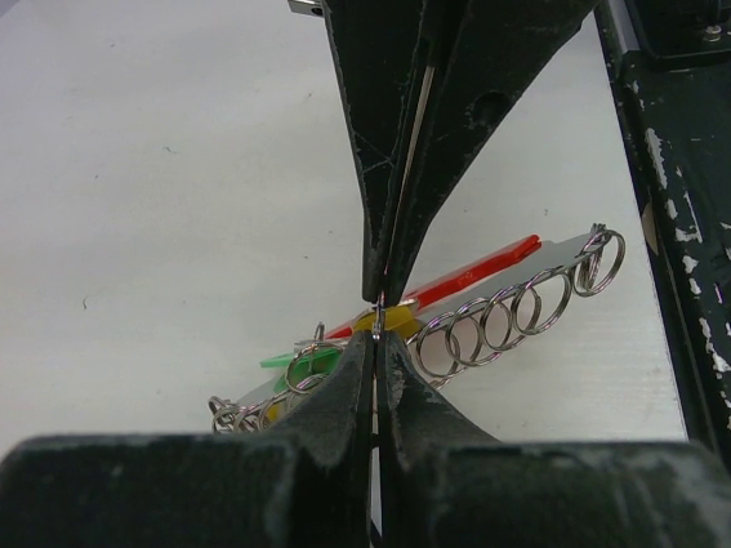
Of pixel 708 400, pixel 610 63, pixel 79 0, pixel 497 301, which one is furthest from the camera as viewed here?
pixel 79 0

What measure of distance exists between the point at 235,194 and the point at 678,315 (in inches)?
10.11

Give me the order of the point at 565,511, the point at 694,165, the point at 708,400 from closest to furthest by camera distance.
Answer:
the point at 565,511 < the point at 708,400 < the point at 694,165

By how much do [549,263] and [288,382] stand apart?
0.094m

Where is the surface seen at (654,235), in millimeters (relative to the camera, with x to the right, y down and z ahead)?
(137, -18, 233)

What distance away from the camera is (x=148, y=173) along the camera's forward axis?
366mm

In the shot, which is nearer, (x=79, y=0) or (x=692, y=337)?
(x=692, y=337)

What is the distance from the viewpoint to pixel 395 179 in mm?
124

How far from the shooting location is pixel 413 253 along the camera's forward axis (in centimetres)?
14.2

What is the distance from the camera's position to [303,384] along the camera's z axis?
0.173m

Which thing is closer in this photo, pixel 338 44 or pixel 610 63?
pixel 338 44

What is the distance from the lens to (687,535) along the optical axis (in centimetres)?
2.9

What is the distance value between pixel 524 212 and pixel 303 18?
31.4 centimetres

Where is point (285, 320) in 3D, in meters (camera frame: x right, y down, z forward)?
(-0.040, 0.023, 0.255)

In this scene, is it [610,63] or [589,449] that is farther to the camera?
[610,63]

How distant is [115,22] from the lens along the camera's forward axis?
56.5cm

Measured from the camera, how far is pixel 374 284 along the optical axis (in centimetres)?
15.3

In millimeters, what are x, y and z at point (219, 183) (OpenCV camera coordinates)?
(-97, -60, 338)

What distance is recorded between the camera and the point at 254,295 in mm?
270

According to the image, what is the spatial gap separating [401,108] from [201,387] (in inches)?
7.21

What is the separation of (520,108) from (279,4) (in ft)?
0.986

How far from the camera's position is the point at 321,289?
261 millimetres

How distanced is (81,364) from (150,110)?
24.0 cm
